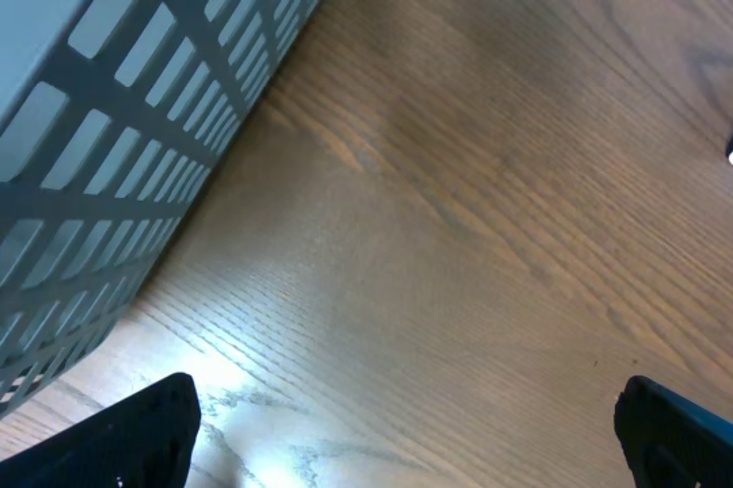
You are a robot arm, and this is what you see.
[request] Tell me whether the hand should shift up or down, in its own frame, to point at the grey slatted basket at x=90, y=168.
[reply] Up.
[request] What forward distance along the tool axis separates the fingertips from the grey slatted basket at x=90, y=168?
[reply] 6.8cm.
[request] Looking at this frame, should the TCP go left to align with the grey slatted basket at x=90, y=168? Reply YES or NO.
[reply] YES.
